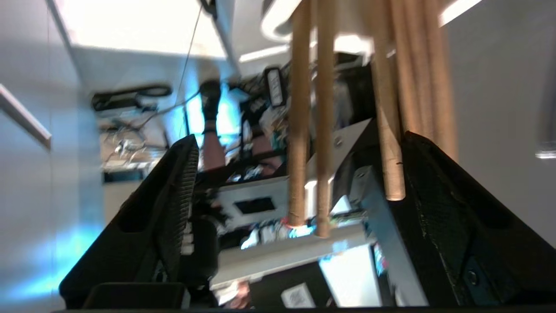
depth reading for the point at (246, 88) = 1278 mm
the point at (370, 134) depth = 349 mm
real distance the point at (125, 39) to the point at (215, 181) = 757 mm
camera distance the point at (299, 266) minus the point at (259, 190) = 678 mm
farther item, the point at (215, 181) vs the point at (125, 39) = the point at (125, 39)
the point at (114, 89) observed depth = 1132 mm
